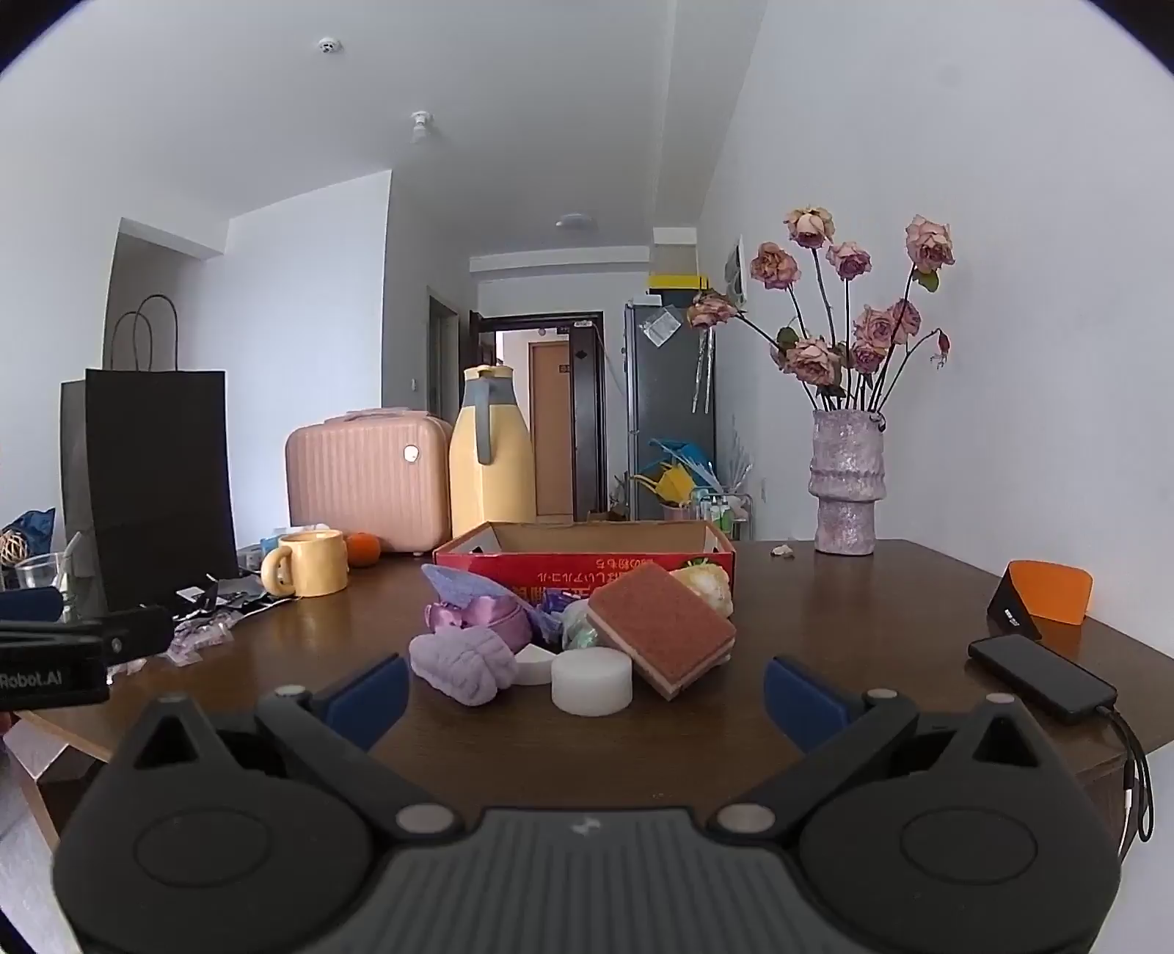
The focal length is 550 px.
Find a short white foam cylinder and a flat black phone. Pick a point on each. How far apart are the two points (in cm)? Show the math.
Short white foam cylinder: at (591, 680), depth ~ 37.2 cm
Flat black phone: at (1041, 676), depth ~ 31.4 cm
Offset across the image ~ 36.3 cm
Depth offset = 37.2 - 31.4 = 5.8 cm
Distance = sqrt(offset across the image**2 + depth offset**2) = sqrt(36.3**2 + 5.8**2) = 36.8 cm
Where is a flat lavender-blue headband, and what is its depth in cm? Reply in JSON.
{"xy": [459, 583], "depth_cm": 49.0}
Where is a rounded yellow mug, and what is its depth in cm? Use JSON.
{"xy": [308, 563], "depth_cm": 65.7}
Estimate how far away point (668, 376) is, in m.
3.351
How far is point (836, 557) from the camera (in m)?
0.834
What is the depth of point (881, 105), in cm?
77.0
